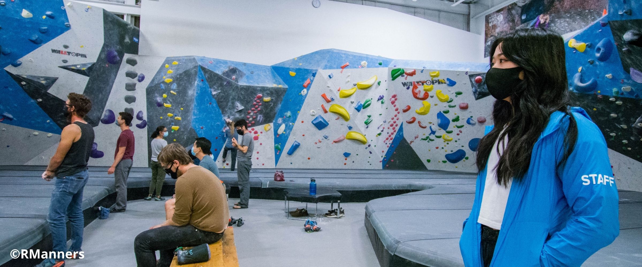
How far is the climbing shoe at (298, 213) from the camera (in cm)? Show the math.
Edge pixels: (289, 213), (307, 212)
Real size across the line of sight ~ 25.8 cm
Size in the image = sqrt((307 - 289)**2 + (213 - 212)**2) = 18 px
Focal length ~ 390 px
Distance from the camera = focal length * real size / size in the image = 390 * 25.8 / 18 = 559.0 cm
